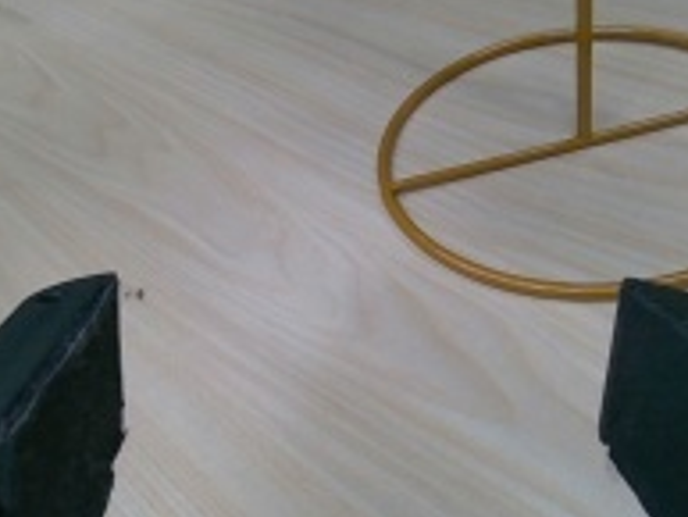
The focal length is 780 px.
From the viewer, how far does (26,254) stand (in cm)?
33.1

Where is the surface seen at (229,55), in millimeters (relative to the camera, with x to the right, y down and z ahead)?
(-62, -109, 415)

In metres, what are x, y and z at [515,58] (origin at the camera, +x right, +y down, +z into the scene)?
(0.077, -0.091, 0.359)

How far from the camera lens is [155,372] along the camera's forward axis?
0.27 m

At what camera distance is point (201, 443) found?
9.69 inches

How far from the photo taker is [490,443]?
0.23m

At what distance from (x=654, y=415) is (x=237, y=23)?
39.0cm

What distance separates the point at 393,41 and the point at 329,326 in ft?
0.59

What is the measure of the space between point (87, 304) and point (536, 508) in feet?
0.53

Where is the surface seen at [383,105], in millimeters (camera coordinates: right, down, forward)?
(17, -70, 355)

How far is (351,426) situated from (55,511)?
0.17m

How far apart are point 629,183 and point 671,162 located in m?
0.02

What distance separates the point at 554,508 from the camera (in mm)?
212

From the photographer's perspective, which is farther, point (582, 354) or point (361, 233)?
point (361, 233)

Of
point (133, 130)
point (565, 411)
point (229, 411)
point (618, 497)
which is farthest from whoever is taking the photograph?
point (133, 130)

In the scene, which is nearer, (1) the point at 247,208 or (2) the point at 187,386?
(2) the point at 187,386

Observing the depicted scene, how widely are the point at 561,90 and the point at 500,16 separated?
7.2 centimetres

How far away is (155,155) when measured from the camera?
36.5cm

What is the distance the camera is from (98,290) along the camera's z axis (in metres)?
0.09

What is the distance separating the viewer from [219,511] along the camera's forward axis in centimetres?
22.8

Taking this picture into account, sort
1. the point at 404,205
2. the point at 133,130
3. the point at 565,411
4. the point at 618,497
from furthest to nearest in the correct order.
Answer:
the point at 133,130, the point at 404,205, the point at 565,411, the point at 618,497

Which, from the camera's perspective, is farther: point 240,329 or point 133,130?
point 133,130

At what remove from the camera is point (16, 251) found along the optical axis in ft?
1.10
